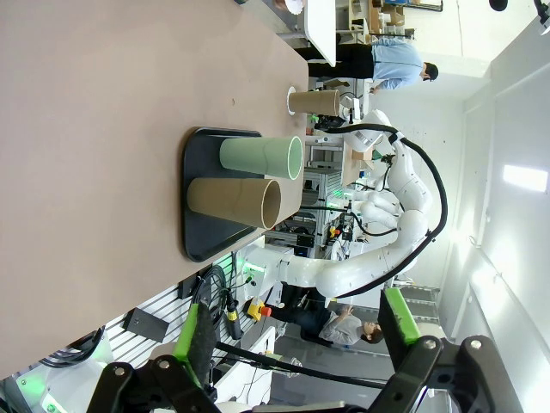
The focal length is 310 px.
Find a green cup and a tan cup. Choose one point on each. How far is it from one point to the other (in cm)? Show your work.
Green cup: pixel (276, 157), depth: about 58.1 cm
Tan cup: pixel (245, 201), depth: about 50.1 cm
Difference in the image plane: about 10.0 cm
Depth difference = 58.1 - 50.1 = 8.0 cm
Straight-line distance = sqrt(difference in the image plane^2 + depth difference^2) = sqrt(10.0^2 + 8.0^2) = 12.8 cm
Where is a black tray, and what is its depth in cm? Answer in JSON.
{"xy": [207, 236], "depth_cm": 64.2}
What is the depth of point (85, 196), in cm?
35.3
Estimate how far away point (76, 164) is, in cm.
33.3
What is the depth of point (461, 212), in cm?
444.0
